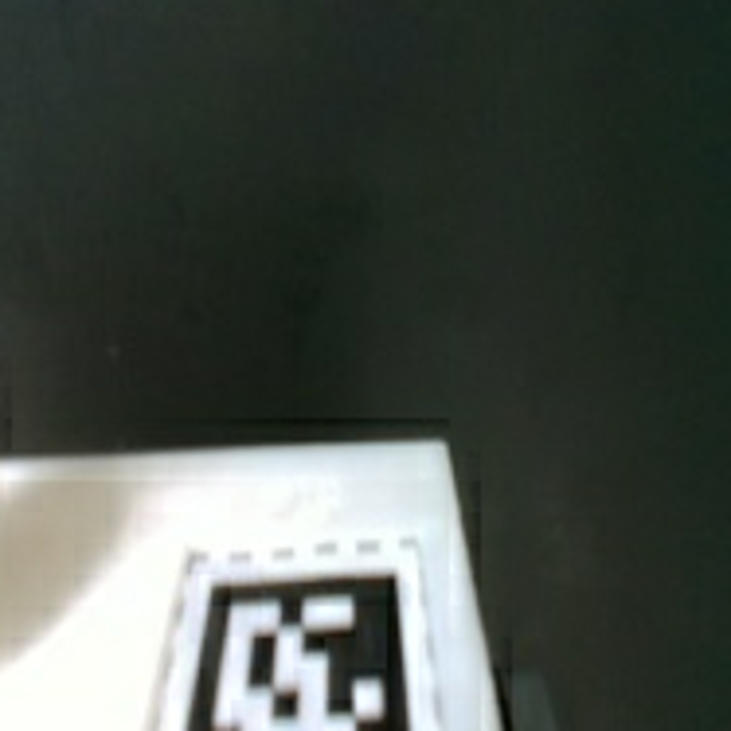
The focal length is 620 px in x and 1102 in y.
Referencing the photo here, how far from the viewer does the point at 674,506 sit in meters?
0.14

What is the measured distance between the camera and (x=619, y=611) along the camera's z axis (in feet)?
0.49

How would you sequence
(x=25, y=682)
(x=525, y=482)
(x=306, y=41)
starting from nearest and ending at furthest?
(x=25, y=682) → (x=306, y=41) → (x=525, y=482)

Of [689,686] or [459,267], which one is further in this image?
[689,686]

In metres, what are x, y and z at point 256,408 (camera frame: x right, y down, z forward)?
(-0.024, 0.005, 0.134)

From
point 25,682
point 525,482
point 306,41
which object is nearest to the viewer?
point 25,682

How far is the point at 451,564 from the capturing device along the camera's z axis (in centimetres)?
8.3

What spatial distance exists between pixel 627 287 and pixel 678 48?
28 millimetres

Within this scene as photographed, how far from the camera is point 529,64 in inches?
4.73

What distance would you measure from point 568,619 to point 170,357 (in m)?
0.10

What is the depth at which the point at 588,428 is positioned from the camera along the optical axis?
0.14 meters

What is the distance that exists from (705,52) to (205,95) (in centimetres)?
9.7

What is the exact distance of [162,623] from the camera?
0.08 metres

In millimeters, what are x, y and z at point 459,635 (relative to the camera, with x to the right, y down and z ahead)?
(12, 19, 77)

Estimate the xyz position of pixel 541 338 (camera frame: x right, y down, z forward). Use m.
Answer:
(0.038, -0.003, 0.133)

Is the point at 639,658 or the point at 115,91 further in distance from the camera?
the point at 639,658

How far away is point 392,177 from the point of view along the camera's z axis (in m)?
0.12

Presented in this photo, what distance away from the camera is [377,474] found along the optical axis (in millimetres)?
92

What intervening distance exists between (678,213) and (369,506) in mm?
81

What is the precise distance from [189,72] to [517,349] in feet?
0.24

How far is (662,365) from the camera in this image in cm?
13.6

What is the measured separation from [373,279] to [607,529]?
0.07 meters

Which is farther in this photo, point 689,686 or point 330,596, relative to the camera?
point 689,686
